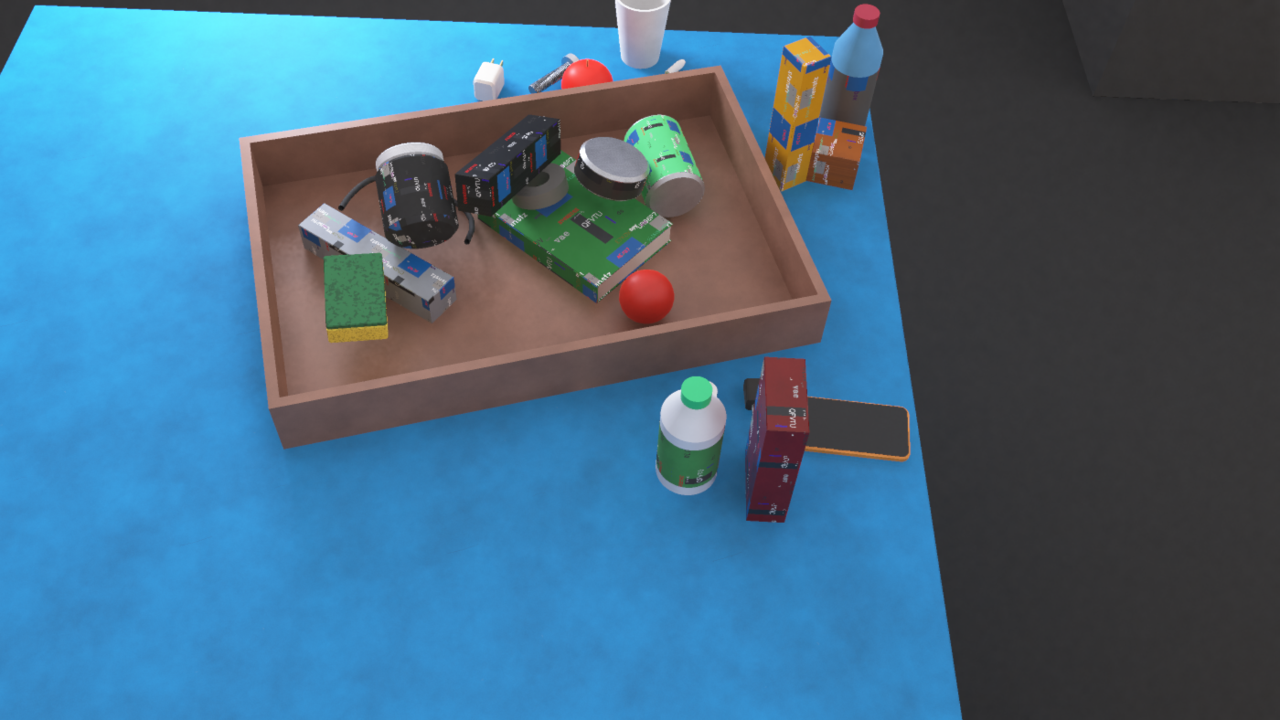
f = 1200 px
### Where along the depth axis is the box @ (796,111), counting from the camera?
roughly 1.40m

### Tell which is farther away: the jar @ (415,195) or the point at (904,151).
the point at (904,151)

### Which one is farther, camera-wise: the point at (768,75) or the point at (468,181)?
the point at (768,75)

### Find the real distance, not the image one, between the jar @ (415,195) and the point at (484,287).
roughly 0.14m

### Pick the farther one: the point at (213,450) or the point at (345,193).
the point at (345,193)

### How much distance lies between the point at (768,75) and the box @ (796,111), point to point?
roughly 0.26m

